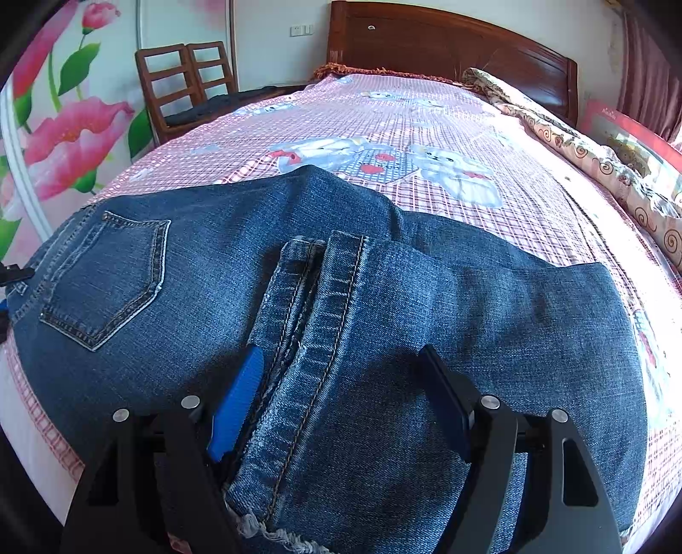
Any idea how far the hems located at (x=315, y=298) is from the jeans located at (x=341, y=323) (centimeters)? Answer in a sentence.
Answer: Going straight from the hems located at (x=315, y=298) to the jeans located at (x=341, y=323) covers 1.7 cm.
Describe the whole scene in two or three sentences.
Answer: A pair of blue denim jeans lies partly folded on a bed with a pink checked sheet, with dark gripper jaws reaching in from the bottom of the view. Behind it are a brown wooden headboard, a wooden chair back and a pale wall. A panel with large pink flowers stands on the left, and a curtain hangs on the right.
What's the z-distance of the hems located at (x=315, y=298) from the camera (centimeters)? Answer in a sentence.
Answer: Relative to the camera, the hems located at (x=315, y=298) sit at a depth of 11.7 cm.
How far away from the viewer does the jeans located at (x=341, y=323) sit (centimeters)? Answer in a sentence.
Answer: From the lens, the jeans located at (x=341, y=323) are about 11.1 cm away.
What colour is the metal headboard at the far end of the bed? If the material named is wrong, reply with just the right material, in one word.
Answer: Wood
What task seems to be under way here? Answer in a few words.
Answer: Folding a pair of jeans
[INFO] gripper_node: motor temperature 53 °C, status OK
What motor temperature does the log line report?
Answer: The log line reports a motor temperature of 53 °C.
